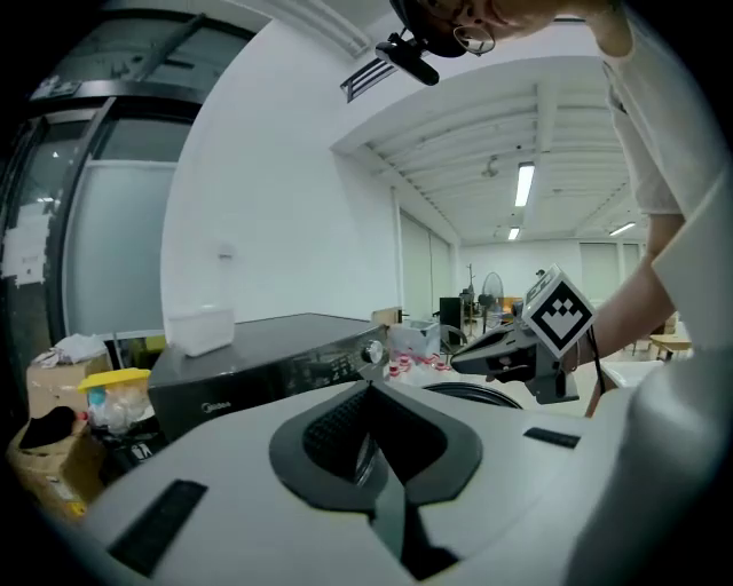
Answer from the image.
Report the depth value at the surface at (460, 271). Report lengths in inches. 200.7 inches.
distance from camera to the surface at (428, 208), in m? 3.212 meters.
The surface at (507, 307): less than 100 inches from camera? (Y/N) N.
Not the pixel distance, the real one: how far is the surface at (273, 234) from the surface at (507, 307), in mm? 5788 millimeters.
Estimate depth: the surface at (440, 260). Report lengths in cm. 436.6 centimeters.
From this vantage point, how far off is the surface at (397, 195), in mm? 2384 millimeters.
